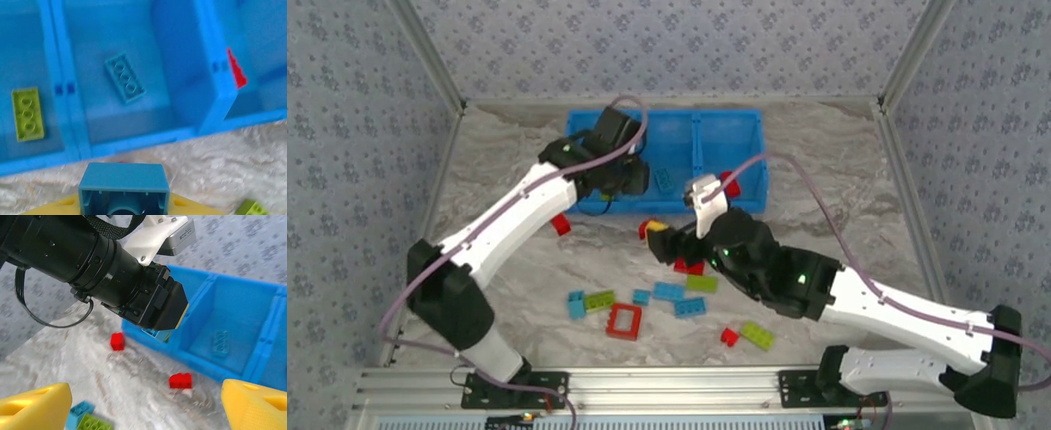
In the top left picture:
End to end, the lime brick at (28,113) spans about 6.5 centimetres.
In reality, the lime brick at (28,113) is 3.3 centimetres wide.
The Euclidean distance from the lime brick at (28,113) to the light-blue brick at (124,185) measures 22.5 centimetres.
